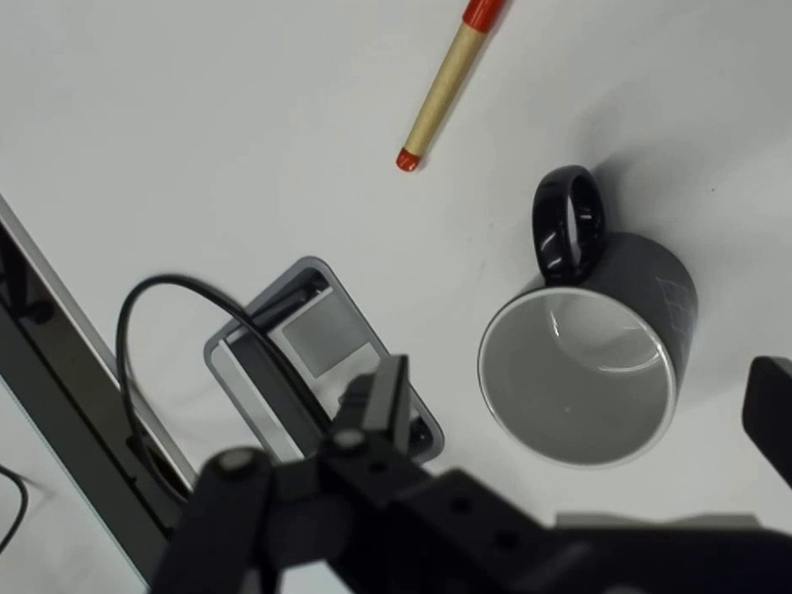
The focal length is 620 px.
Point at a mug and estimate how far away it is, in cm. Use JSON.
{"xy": [585, 340], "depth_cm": 33.3}
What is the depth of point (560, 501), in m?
0.403
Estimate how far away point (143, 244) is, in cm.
48.7
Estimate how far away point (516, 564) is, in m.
0.081
